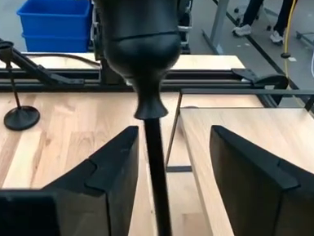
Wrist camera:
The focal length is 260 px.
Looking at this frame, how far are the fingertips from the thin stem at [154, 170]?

Approximately 0.020 m.

